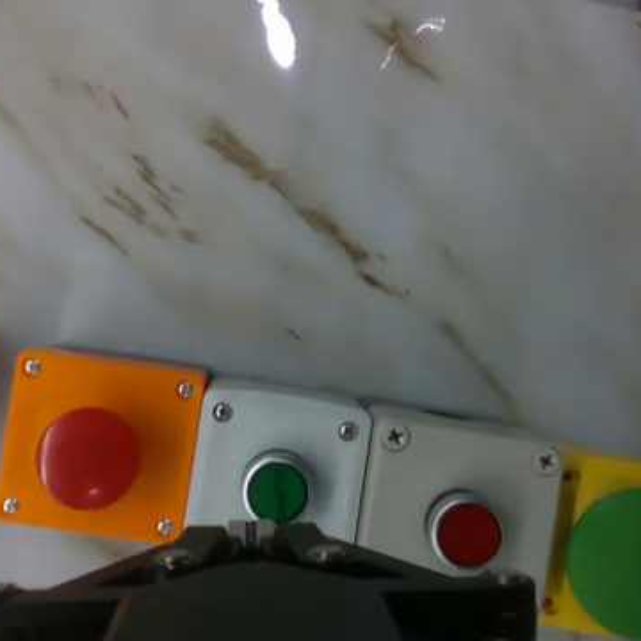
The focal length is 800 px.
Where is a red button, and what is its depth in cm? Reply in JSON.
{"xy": [88, 447], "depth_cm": 30.9}
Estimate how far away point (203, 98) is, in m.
0.395
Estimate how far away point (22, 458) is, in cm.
33.1
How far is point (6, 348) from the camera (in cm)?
39.4
